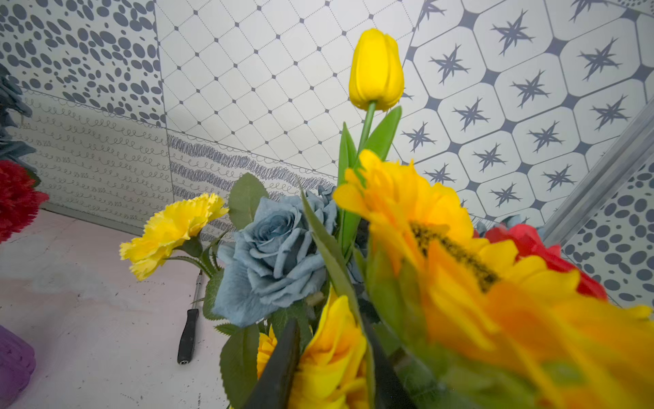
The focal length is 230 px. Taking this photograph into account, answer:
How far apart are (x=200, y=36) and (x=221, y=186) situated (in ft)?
0.855

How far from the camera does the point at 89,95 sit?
445 mm

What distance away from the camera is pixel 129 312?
41.8 cm

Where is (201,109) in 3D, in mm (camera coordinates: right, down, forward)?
(-232, -161, 435)

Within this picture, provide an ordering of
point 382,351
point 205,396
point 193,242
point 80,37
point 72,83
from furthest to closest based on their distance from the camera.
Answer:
1. point 72,83
2. point 80,37
3. point 205,396
4. point 193,242
5. point 382,351

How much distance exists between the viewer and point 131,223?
58.3 cm

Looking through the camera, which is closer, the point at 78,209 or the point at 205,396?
the point at 205,396

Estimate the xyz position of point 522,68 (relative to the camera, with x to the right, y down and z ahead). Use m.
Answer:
(0.308, -0.190, 0.353)

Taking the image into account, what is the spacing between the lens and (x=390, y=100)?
0.149 metres

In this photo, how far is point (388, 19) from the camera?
344 millimetres

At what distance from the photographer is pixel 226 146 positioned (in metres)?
0.463

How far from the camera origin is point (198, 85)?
16.37 inches

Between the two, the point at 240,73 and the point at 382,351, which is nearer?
the point at 382,351

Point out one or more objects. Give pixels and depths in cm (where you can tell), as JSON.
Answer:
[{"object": "yellow carnation", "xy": [170, 230], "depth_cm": 14.7}, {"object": "small sunflower", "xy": [332, 350]}, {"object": "yellow tulip", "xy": [376, 70], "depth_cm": 14.2}, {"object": "big sunflower", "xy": [460, 248]}]

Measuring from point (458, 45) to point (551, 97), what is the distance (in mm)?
175

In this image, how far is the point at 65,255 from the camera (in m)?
0.475

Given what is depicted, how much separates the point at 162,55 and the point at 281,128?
9.11 inches

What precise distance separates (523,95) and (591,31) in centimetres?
9.9
